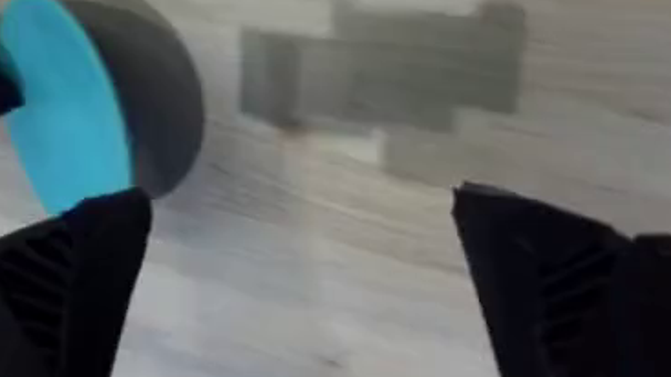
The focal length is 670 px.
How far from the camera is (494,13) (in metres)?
0.243

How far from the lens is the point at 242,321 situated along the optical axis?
1.156 ft

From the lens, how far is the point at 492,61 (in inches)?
9.91

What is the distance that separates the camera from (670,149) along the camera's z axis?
0.823 ft

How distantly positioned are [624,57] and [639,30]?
0.011m

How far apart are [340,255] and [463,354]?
0.075 meters

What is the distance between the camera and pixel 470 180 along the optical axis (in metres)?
0.278

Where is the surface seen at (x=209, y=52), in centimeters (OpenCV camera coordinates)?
(-5.4, -5.8, 28.0)

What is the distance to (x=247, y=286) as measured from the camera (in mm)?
339

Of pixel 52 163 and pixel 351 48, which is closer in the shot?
pixel 351 48

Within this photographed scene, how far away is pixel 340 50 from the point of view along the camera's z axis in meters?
0.265

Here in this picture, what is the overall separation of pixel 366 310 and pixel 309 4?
149 mm

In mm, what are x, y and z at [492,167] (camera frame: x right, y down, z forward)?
(63, -9, 273)

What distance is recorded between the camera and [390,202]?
0.293m

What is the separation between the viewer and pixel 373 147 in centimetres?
28.2

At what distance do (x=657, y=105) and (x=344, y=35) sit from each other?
116 millimetres

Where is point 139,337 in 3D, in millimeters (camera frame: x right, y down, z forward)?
(-112, 85, 381)

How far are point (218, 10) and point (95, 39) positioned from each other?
0.063 m

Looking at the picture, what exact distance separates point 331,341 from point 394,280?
0.174 ft

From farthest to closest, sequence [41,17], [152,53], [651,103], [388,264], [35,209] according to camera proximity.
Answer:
[35,209] → [388,264] → [152,53] → [41,17] → [651,103]

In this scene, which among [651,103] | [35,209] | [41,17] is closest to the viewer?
[651,103]

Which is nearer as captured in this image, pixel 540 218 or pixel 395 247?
pixel 540 218

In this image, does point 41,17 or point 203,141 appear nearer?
point 41,17
